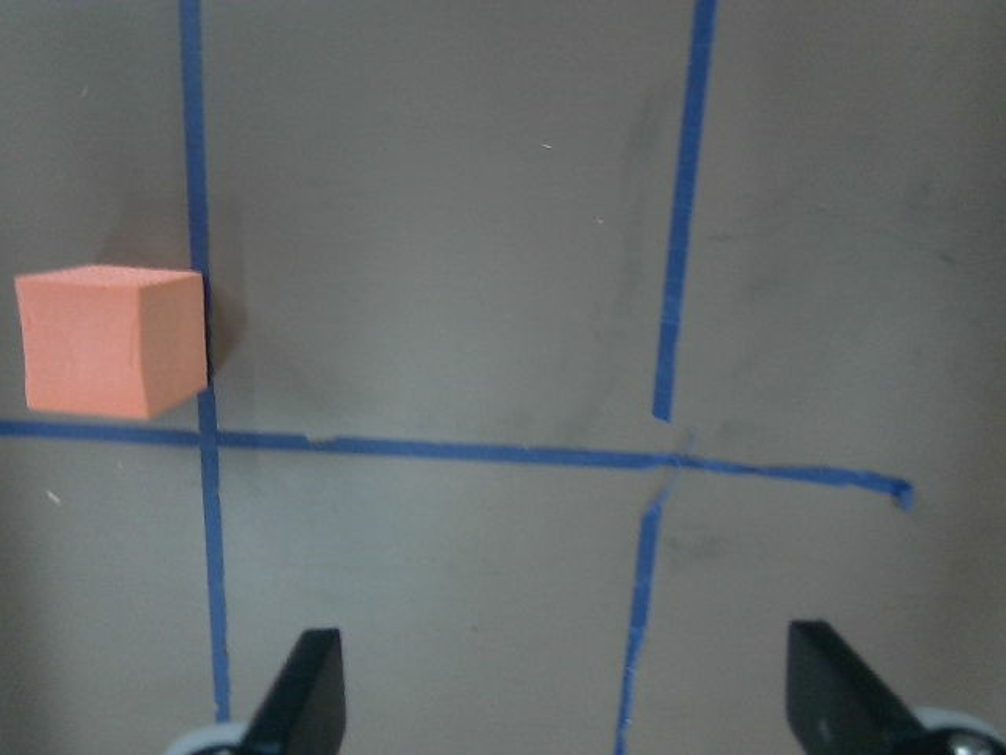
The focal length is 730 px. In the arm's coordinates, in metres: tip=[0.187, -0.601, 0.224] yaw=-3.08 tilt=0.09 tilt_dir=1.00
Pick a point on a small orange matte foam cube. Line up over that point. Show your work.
Small orange matte foam cube: at (113, 334)
Spot straight below the gripper: (554, 413)
Gap right in the picture ≈ -0.197 m
Gap up in the picture ≈ 0.053 m
Picture right, in the arm's axes = (cos(yaw), sin(yaw)) = (cos(-3.08), sin(-3.08)) = (-0.998, -0.062)
Picture up, in the arm's axes = (-sin(yaw), cos(yaw)) = (0.062, -0.998)
Move = gap right × picture right + gap up × picture up = -0.197 × (-0.998, -0.062) + 0.053 × (0.062, -0.998) = (0.200, -0.041) m
New position = tip + move = (0.187, -0.601) + (0.200, -0.041) = (0.387, -0.642) m
Length of the move = √(0.200² + (-0.041)²) = 0.204 m
Lined up before moving (within 0.02 m)? 0.204 ≥ 0.02, so no
